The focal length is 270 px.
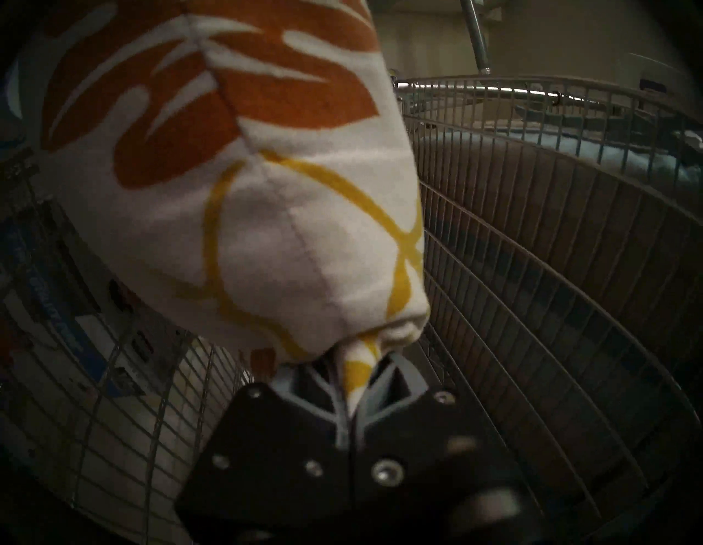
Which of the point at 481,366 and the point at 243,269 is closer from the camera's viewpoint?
the point at 243,269

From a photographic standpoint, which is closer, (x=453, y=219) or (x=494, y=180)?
(x=494, y=180)

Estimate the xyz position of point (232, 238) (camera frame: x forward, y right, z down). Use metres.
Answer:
(0.067, -0.029, -0.007)

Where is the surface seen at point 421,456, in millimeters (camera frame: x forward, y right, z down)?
(52, 16, 41)

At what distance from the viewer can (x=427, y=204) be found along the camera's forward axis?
436 millimetres

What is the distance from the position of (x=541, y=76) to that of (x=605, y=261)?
153 millimetres

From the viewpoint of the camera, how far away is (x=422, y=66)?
89.11 inches

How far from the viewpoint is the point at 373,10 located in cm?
189.1

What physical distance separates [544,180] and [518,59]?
2803 millimetres

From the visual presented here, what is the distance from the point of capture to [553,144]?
19.2 centimetres

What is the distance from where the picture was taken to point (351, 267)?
7.4 cm

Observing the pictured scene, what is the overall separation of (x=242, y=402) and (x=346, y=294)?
0.041 m

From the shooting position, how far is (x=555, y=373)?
22.5cm

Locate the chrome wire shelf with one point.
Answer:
[533, 247]

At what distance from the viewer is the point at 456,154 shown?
0.328 m

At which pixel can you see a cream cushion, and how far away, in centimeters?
(247, 183), 6.2 centimeters

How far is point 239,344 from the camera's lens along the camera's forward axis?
0.311 ft

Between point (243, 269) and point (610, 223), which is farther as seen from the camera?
point (610, 223)

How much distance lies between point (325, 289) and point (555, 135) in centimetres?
22.1
